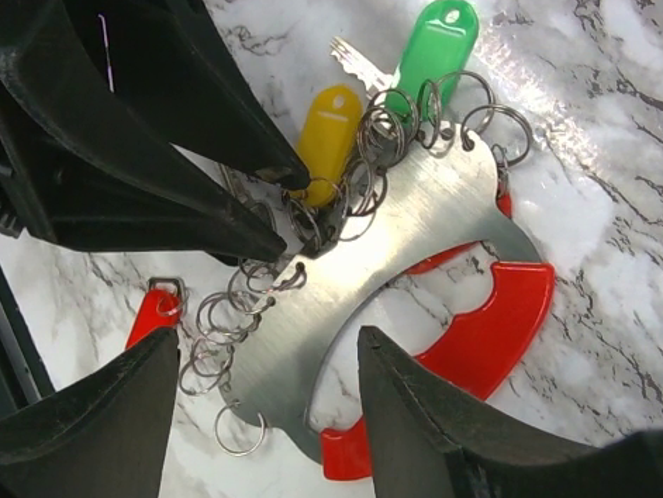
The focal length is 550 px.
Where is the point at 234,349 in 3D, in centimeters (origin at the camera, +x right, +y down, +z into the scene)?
(-4.4, 4.5, 24.5)

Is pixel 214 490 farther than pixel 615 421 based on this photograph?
Yes

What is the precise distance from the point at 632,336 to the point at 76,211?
182 mm

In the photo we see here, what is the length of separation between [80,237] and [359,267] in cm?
10.4

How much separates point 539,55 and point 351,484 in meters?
0.175

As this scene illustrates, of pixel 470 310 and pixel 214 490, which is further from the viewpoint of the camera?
pixel 214 490

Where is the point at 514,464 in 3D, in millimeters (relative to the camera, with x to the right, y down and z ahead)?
(16, 19, 48)

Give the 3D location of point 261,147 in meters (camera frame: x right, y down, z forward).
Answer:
(-0.025, -0.036, 0.195)

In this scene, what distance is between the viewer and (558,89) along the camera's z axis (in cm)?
19.2

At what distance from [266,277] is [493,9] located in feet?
0.439

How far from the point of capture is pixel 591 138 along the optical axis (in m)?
0.188

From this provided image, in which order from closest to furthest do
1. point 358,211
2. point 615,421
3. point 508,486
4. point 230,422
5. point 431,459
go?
point 508,486 < point 431,459 < point 615,421 < point 358,211 < point 230,422

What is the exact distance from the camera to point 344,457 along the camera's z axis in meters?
0.216

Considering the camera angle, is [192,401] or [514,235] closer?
[514,235]

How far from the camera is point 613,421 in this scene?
0.185 metres

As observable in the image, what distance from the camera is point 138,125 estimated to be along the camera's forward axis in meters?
0.145

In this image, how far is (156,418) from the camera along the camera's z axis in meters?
0.120

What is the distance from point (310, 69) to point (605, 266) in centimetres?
13.3

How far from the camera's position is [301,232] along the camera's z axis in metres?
0.228

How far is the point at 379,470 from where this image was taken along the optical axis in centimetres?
11.8

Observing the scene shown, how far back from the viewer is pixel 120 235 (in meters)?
0.187

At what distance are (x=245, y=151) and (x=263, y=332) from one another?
0.268ft

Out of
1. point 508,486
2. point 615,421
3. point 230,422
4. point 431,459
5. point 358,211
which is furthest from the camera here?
point 230,422
